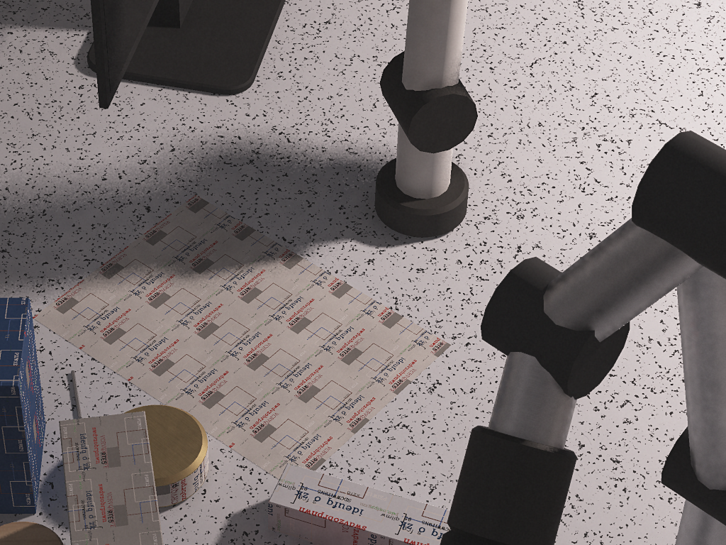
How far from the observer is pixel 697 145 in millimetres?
1080

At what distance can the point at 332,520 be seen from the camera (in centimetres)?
149.6

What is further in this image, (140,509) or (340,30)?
(340,30)

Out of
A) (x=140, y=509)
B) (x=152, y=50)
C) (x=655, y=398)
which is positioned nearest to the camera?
(x=140, y=509)

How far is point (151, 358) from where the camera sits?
165.8 centimetres

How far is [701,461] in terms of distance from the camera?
1319 millimetres

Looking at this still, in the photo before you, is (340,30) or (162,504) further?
(340,30)

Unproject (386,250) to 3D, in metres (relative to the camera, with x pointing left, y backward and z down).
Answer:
(-0.021, -1.763, -0.020)

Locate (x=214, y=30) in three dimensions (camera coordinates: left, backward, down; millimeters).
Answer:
(150, -1972, -245)

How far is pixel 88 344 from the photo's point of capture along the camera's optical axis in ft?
5.471

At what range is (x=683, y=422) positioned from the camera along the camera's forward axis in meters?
1.625

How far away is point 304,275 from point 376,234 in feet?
0.281

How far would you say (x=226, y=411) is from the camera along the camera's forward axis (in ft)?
5.307

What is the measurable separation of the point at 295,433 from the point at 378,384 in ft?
0.293

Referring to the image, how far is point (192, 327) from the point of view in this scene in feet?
5.531

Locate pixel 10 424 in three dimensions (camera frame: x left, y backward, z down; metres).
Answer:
(0.264, -1.460, 0.114)

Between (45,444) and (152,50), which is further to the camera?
(152,50)

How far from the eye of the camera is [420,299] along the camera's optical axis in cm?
171.9

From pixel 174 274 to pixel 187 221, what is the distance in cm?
7.0

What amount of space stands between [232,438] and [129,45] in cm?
38.7

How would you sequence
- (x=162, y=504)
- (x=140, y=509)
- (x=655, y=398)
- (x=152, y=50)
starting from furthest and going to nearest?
(x=152, y=50), (x=655, y=398), (x=162, y=504), (x=140, y=509)

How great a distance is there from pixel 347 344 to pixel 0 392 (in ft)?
1.156

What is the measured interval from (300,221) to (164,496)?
1.164ft
